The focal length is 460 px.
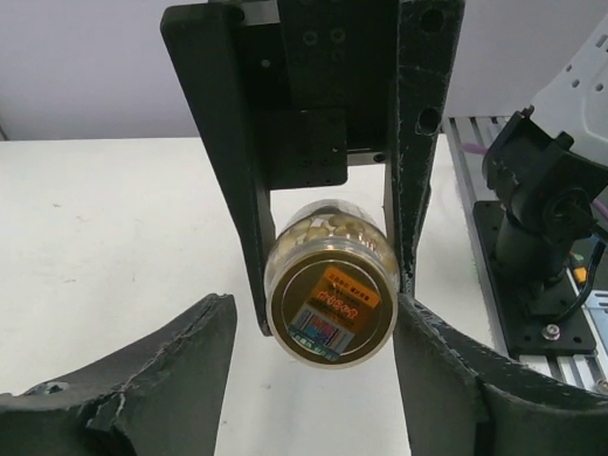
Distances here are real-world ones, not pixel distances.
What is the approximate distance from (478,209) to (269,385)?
29.6cm

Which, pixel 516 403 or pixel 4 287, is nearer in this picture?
pixel 516 403

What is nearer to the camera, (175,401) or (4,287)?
(175,401)

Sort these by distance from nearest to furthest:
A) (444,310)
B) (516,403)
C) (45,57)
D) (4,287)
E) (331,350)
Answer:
(516,403)
(331,350)
(444,310)
(4,287)
(45,57)

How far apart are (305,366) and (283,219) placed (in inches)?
7.61

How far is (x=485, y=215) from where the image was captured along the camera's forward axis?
0.491 m

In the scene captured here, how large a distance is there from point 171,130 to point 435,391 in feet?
2.299

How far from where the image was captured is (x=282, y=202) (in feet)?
1.788

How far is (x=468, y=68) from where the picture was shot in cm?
62.9

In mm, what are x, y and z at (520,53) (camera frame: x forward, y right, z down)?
(610, 287, -231)

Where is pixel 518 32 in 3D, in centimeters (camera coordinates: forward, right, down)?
(59.5, 27.7, -25.2)

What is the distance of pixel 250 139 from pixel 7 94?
71.1 cm

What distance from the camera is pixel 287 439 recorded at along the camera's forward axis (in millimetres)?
329

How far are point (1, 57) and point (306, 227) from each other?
2.392 feet

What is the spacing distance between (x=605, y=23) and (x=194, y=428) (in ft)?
1.202

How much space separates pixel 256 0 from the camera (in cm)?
16.4

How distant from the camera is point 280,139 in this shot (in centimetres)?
20.6

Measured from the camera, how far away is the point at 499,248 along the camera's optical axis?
1.383ft

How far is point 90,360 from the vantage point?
1.301 feet

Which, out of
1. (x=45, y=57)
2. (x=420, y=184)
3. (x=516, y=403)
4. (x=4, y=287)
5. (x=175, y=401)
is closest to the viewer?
(x=516, y=403)

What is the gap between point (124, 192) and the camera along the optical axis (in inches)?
23.17

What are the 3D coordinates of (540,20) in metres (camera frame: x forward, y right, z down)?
(0.583, 0.300, -0.262)

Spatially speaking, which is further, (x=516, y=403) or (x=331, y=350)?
(x=331, y=350)
